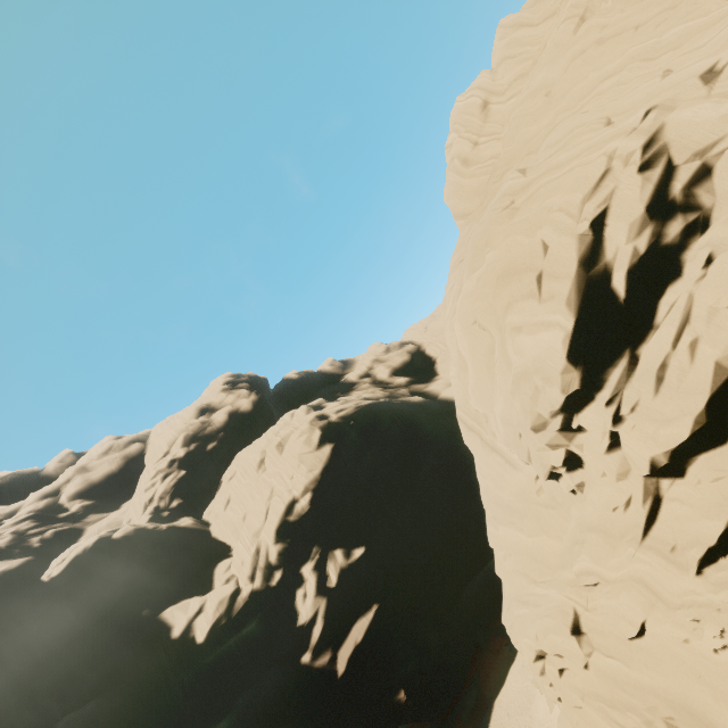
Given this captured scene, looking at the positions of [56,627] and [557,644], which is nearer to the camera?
[557,644]

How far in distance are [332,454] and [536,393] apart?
3893 cm

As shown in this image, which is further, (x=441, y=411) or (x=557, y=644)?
(x=441, y=411)

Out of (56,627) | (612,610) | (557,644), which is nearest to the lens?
(612,610)

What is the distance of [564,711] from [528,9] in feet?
139

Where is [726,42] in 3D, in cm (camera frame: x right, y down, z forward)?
(1258, -1116, 1264)

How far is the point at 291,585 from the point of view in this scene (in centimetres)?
4488

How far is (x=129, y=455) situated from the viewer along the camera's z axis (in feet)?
246

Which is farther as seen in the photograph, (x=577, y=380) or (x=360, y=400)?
(x=360, y=400)

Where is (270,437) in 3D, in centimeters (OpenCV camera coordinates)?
(-1507, 1178, 5844)

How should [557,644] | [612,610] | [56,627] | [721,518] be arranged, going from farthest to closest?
[56,627] > [557,644] > [612,610] > [721,518]

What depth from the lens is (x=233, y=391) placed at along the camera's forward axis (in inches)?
3125

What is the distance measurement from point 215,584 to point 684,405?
5289 centimetres

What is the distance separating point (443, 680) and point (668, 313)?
43.4 metres

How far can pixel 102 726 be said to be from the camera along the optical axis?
35625 mm

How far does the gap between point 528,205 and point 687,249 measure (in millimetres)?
5886

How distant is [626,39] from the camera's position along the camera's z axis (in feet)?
57.1

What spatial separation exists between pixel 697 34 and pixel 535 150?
6852 millimetres

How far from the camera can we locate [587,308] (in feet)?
44.9

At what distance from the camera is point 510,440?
60.4 ft

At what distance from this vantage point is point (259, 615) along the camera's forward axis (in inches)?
1748

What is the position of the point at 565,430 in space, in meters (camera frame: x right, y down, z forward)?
(8.77, 2.89, 15.80)

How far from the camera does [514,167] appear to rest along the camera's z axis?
21.2m
